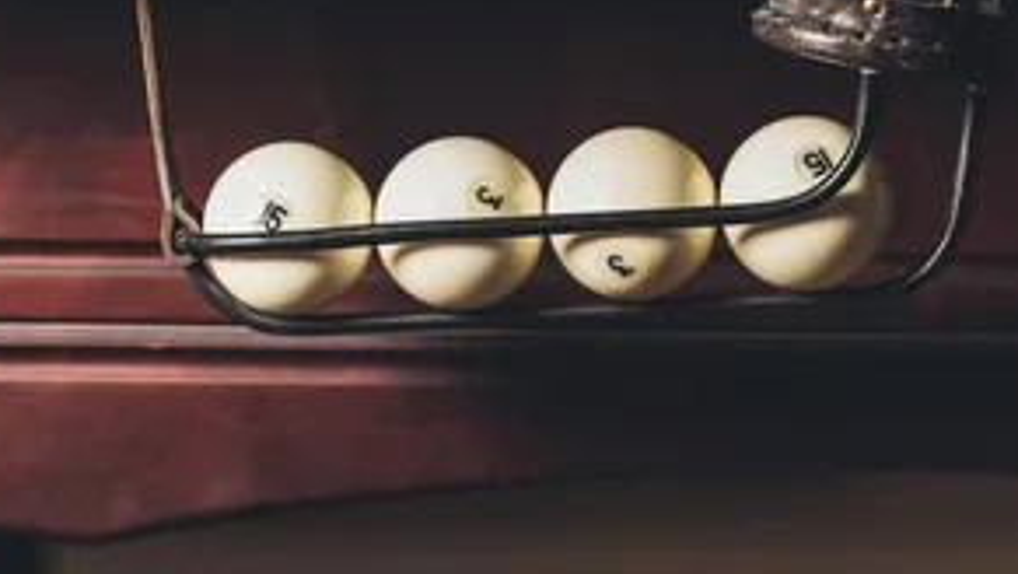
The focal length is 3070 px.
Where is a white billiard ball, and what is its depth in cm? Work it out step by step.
Pixel: (288, 208)
Edges: (288, 141), (288, 313)
Size in pixels = 313 - 141 = 172 px
Real size ~ 6.9 cm
Distance = focal length * real size / size in pixels = 3070 * 6.9 / 172 = 123.2 cm
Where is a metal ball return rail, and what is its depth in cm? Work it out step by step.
Pixel: (467, 229)
Edges: (166, 222), (956, 236)
Size in pixels = sqrt((956 - 166)**2 + (236 - 222)**2) = 790 px
Real size ~ 31.7 cm
Distance = focal length * real size / size in pixels = 3070 * 31.7 / 790 = 123.2 cm
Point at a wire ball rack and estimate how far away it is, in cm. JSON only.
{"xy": [823, 8], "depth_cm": 119.9}
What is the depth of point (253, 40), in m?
1.339
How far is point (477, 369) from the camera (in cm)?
133.3
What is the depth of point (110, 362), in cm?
133.4
